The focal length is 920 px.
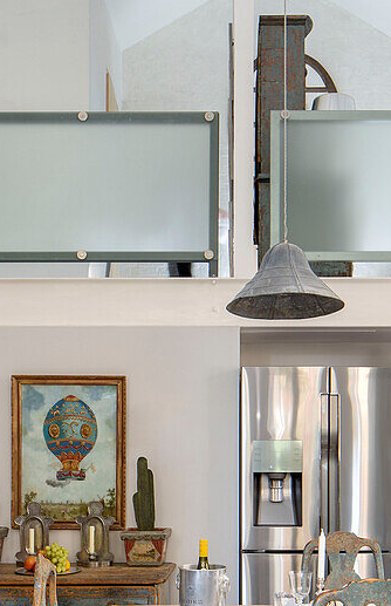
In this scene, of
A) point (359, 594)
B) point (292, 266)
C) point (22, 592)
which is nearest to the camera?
point (359, 594)

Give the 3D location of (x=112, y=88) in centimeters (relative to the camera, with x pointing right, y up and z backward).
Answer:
(-68, 175, -781)

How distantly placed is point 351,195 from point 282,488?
1.63 metres

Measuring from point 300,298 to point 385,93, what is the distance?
16.1 ft

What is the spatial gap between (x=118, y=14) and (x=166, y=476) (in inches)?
171

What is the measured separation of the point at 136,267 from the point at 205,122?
5.92ft

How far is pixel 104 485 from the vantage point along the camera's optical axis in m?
4.98

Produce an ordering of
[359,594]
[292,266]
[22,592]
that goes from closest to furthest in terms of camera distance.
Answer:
[359,594], [292,266], [22,592]

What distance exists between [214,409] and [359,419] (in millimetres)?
794

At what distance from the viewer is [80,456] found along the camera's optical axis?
5.00m

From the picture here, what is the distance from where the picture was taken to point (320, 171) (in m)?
5.12

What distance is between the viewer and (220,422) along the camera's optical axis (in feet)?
16.7

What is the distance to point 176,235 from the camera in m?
5.08

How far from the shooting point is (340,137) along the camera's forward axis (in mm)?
5124

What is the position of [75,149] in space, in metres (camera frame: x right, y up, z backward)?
(-0.65, 0.83, -5.16)

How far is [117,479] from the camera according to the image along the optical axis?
16.4 ft

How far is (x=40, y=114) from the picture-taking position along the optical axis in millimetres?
5135

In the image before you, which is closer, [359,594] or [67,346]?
[359,594]

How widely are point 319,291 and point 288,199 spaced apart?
1958 mm

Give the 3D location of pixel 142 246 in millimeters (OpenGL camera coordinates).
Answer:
(-289, 299, -5078)

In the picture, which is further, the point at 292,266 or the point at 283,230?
the point at 283,230

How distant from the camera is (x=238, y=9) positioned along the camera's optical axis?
526cm
